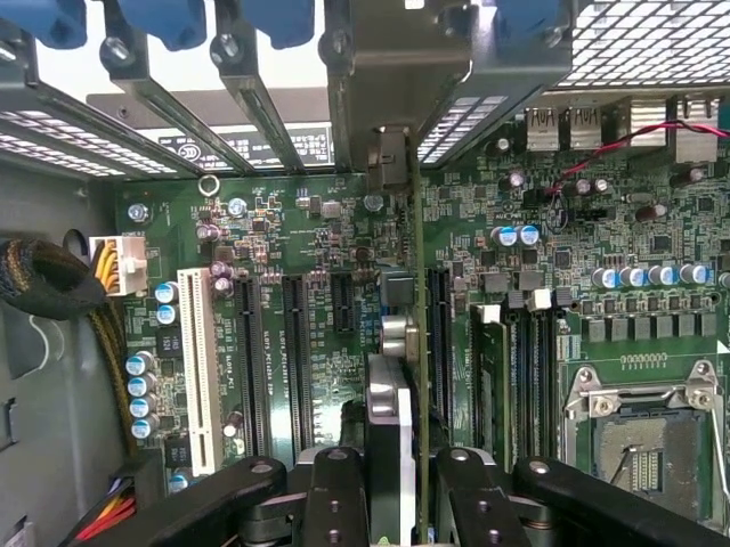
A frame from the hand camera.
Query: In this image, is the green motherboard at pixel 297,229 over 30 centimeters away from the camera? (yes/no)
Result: No
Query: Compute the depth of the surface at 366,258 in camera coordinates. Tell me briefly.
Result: 19.5 centimeters.
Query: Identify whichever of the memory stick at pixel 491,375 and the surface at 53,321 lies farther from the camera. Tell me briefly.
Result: The memory stick at pixel 491,375, by depth.
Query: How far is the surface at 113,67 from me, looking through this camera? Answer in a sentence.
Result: The surface at 113,67 sits about 8.2 centimeters away.
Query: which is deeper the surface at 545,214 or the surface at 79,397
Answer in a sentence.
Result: The surface at 545,214 is the more distant one.
